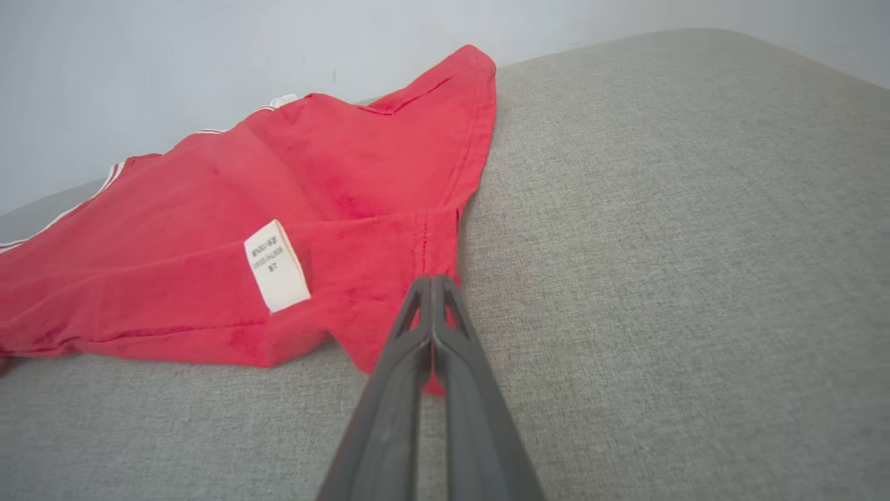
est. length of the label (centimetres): 3.4
